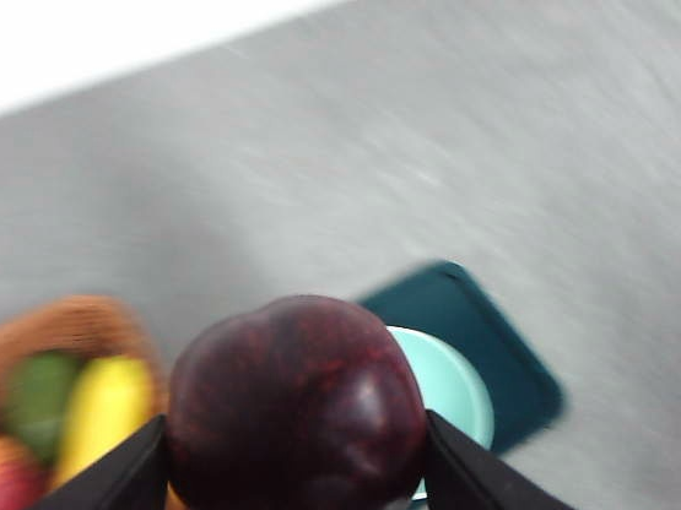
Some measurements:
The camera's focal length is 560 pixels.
To aim the arm at the plum at pixel x=296, y=422, jog it 1 millimeter left and 15 millimeters up.
The forward offset of the green fruit at pixel x=42, y=399 from the gripper's fingertips along the tool axis is 215 millimeters.
To bring the tool in line with the green fruit at pixel x=42, y=399, nudge it left.
